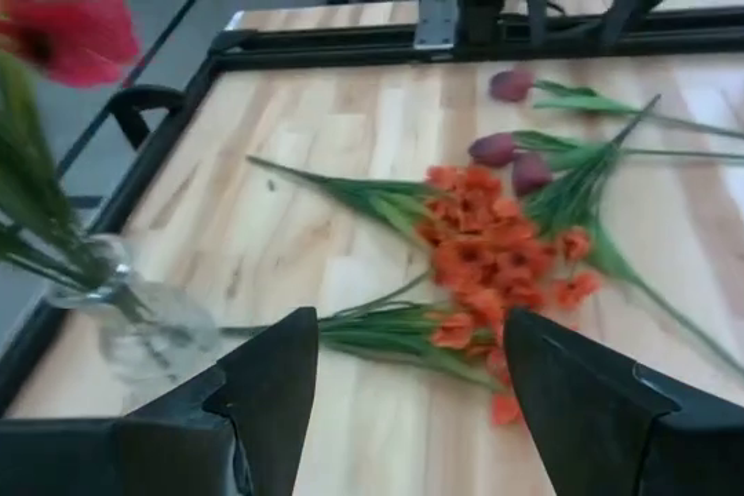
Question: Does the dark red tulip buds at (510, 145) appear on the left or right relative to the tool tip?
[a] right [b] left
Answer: [a]

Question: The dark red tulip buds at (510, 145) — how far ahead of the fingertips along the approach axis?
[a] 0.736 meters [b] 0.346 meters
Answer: [b]

